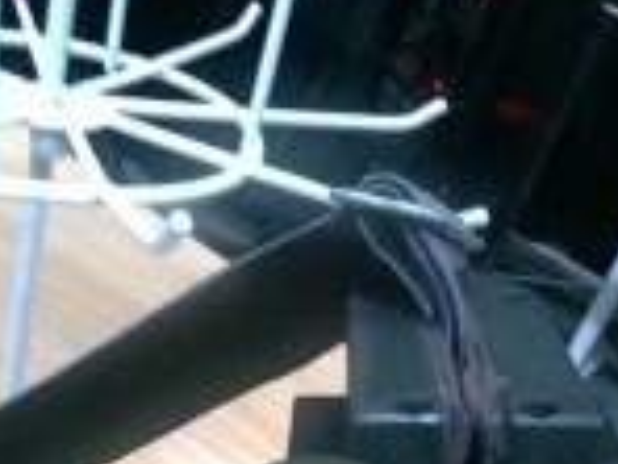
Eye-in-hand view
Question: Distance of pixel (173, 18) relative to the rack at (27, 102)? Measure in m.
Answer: 1.51 meters

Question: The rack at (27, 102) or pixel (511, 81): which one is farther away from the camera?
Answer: pixel (511, 81)

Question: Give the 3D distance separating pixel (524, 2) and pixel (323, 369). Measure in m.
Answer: 1.63 meters

